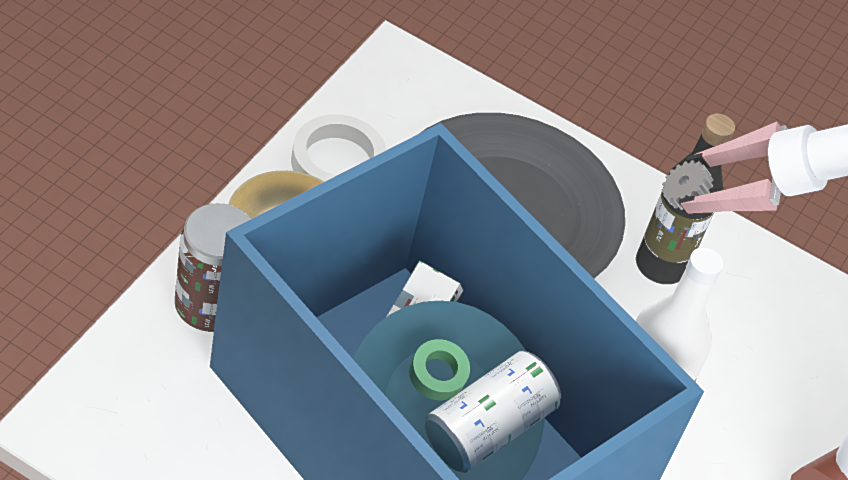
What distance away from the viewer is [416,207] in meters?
1.893

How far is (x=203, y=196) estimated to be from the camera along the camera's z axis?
10.319ft

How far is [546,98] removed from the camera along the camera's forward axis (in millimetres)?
3421

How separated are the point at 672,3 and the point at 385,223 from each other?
190.0 centimetres

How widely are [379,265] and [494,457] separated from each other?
257 millimetres

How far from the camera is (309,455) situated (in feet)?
5.785

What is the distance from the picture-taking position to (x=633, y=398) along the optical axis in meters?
1.743

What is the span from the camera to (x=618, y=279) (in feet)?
6.629

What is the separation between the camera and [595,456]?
1.605 metres

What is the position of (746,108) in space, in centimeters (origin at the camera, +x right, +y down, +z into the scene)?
(61.1, -24.9, 348.9)

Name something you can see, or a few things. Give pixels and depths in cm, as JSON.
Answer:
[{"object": "can", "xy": [493, 411], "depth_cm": 173.3}]

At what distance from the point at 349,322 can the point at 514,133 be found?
337 mm

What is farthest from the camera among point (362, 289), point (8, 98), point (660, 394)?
point (8, 98)

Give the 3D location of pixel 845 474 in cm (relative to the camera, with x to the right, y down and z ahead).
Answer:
(39.6, 22.0, 173.1)

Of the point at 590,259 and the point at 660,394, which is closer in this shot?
the point at 660,394

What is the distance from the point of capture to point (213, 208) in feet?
6.001

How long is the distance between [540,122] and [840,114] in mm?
1546

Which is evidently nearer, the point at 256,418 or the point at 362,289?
the point at 256,418
